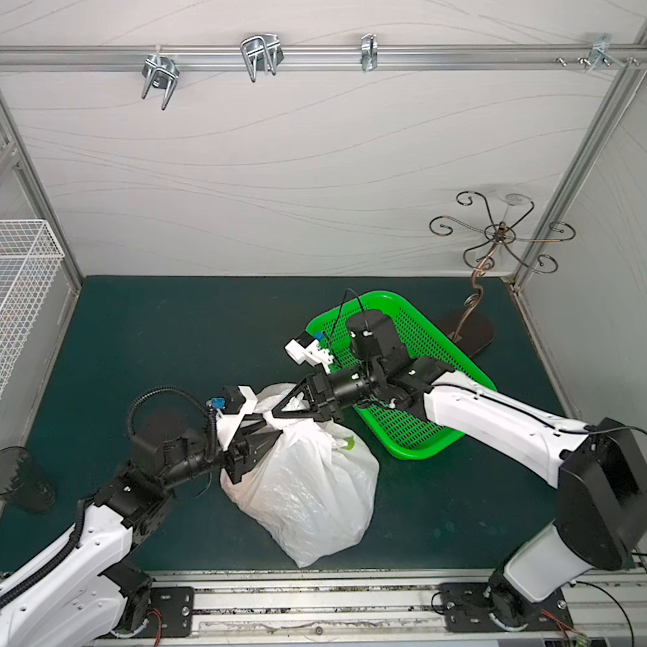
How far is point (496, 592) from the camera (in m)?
0.668
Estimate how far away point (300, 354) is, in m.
0.749
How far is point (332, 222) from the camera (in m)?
1.150
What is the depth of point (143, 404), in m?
0.551
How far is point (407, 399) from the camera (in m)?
0.615
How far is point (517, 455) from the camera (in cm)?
51.6
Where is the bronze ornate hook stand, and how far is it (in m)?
(468, 329), 1.072 m
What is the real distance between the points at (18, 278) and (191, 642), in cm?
62.1
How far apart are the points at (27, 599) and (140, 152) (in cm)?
83.0
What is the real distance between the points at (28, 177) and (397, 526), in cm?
102.4
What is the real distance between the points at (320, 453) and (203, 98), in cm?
69.2
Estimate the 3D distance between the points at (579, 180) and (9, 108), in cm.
119.4
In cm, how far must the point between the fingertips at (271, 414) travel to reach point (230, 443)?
9.0
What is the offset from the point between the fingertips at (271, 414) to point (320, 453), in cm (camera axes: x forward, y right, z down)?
-3.3, 7.4, 5.1
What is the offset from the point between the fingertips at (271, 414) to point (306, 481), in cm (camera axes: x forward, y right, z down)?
-0.8, 5.5, 10.1
